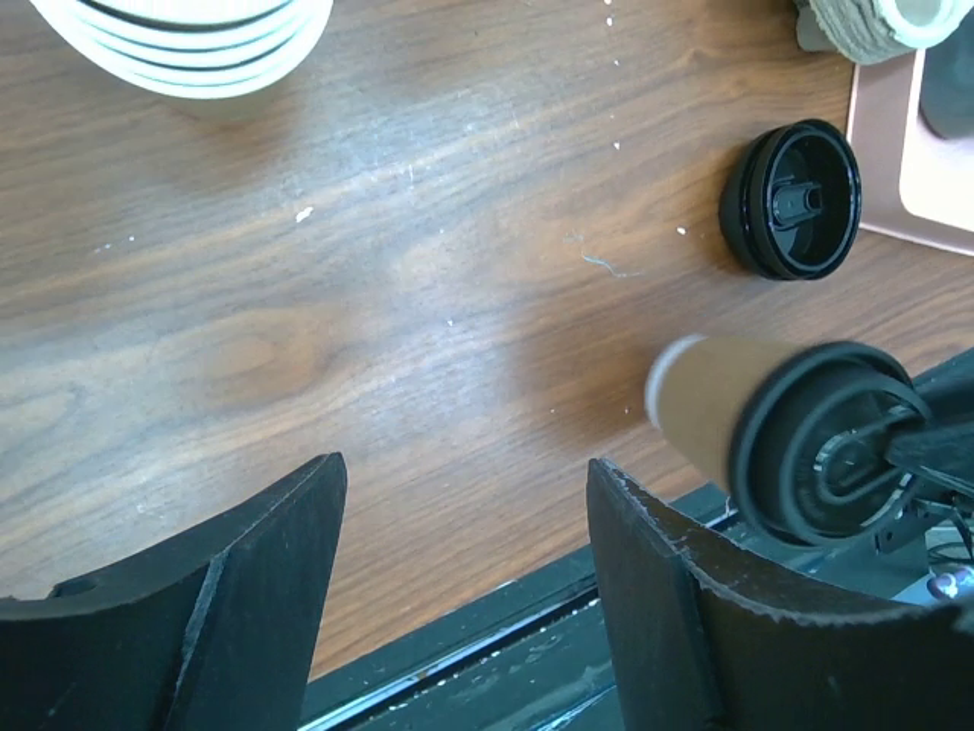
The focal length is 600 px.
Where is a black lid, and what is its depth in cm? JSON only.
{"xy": [793, 191], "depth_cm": 35.2}
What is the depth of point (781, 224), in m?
0.350
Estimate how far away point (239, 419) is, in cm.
28.3
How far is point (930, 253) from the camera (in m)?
0.430
